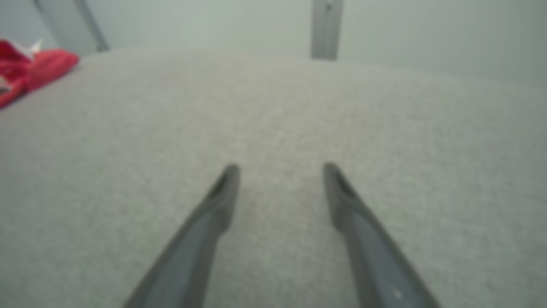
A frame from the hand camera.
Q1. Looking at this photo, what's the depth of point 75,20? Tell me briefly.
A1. Point 75,20 has a depth from the camera of 32.7 inches.

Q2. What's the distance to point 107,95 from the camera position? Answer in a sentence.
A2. The distance between the camera and point 107,95 comes out to 8.5 inches.

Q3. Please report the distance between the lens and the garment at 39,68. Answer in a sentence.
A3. The camera sees the garment at 39,68 at a depth of 10.4 inches.

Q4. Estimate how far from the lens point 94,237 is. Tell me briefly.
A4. The camera sees point 94,237 at a depth of 4.0 inches.

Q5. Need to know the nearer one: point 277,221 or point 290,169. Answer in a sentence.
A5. Between point 277,221 and point 290,169, the one that comes first in depth is point 277,221.

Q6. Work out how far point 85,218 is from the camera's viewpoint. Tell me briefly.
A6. Point 85,218 lies at roughly 4.3 inches from the camera.

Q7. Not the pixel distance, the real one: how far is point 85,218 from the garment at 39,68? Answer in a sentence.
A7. distance from point 85,218 to the garment at 39,68 is roughly 12.0 inches

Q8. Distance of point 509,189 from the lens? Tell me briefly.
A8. Point 509,189 is at a depth of 3.9 inches.

